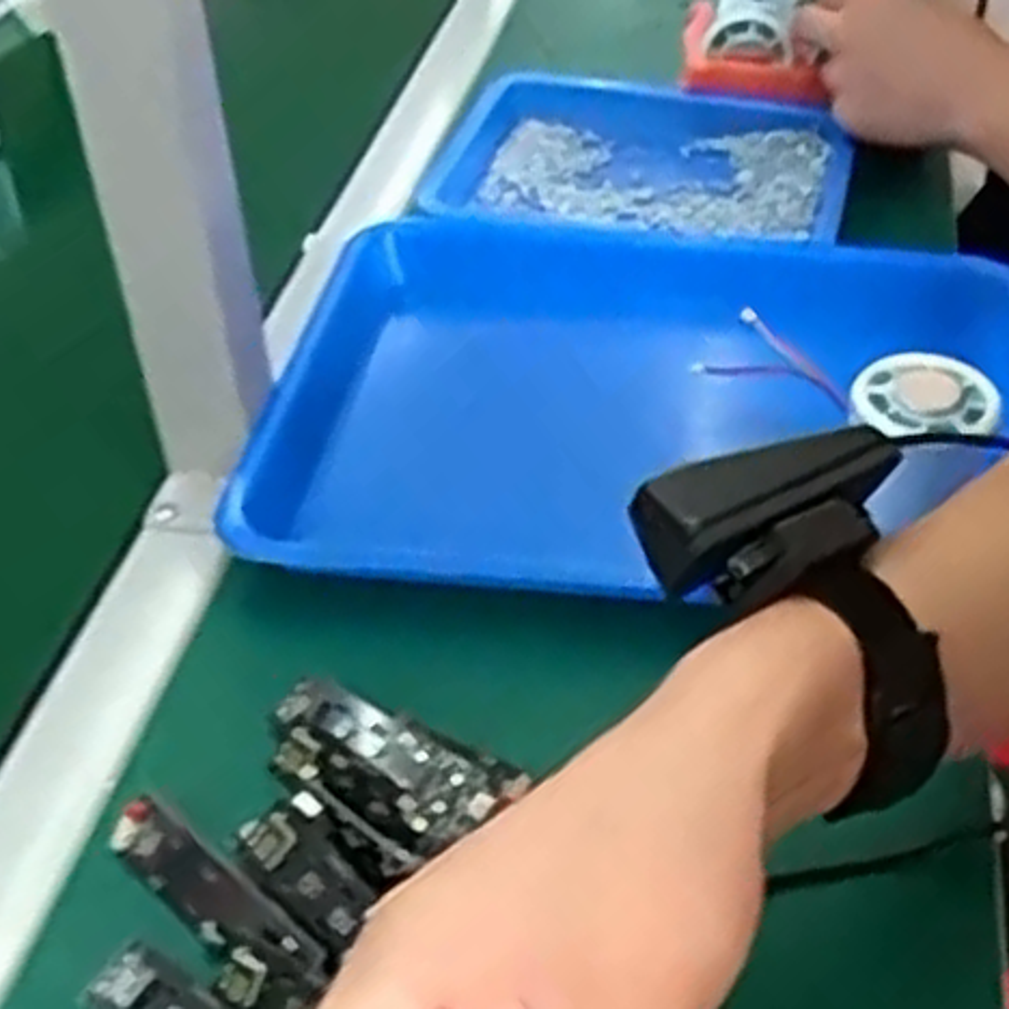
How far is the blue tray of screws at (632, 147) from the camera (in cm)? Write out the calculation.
Opposite edges: (449, 142), (850, 181)
Physical size ≈ 22.9 cm
Apparent size = √((850 − 449)² + (181 − 142)²) = 403 px
Focal length ≈ 1440 px
Distance = focal length × physical size / apparent size = 1440 × 22.9 / 403 = 81.8 cm
